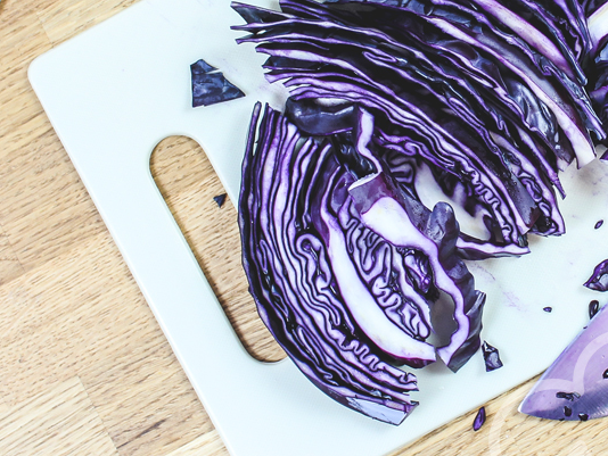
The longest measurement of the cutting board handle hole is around 11.5 centimetres.
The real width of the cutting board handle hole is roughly 2.3 centimetres.
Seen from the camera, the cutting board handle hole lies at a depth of 56.8 centimetres.
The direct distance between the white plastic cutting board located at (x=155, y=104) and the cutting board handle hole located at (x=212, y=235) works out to 6.7 centimetres.
